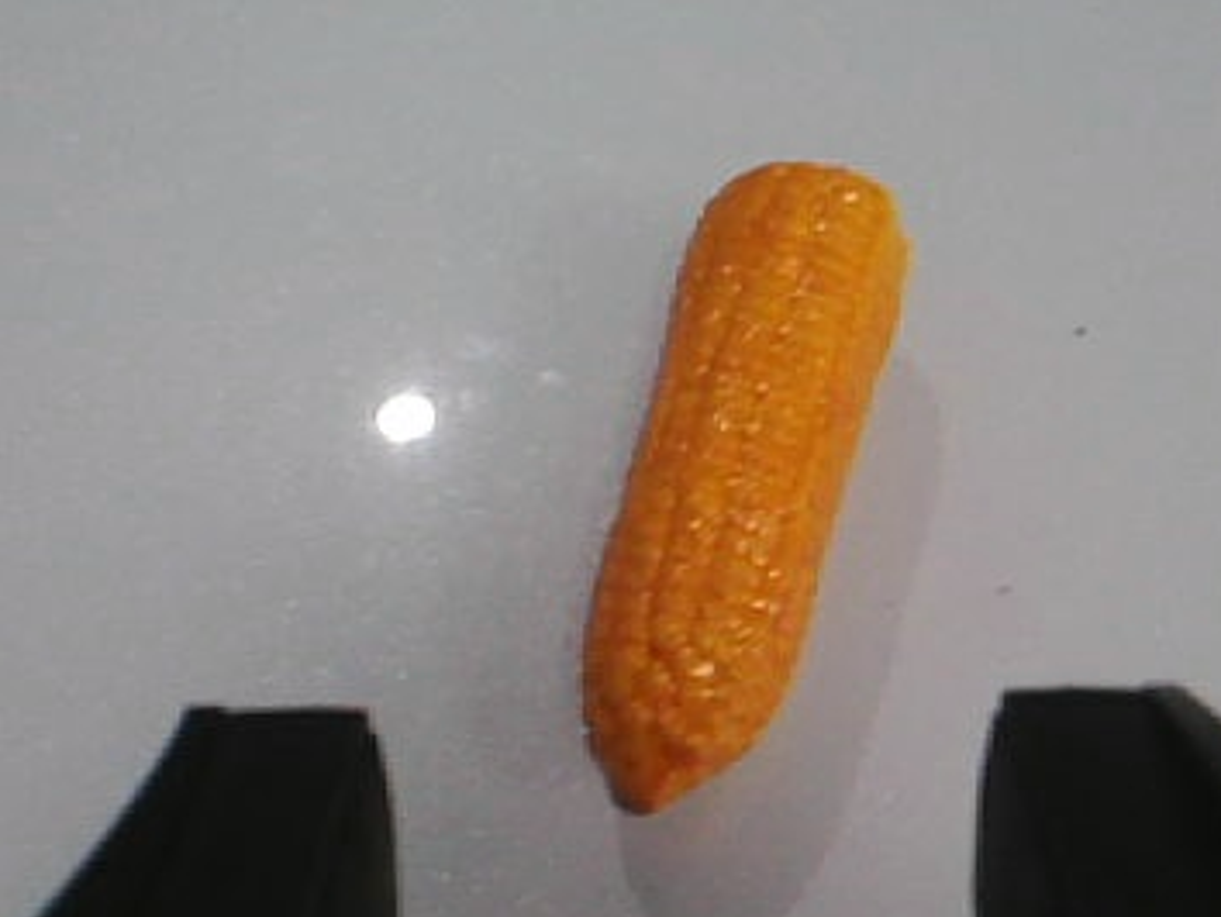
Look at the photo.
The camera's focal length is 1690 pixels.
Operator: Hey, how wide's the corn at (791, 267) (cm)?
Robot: 3.7 centimeters
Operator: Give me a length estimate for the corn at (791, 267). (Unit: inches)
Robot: 5.1 inches
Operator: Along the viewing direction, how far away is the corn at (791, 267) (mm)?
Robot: 324 millimeters
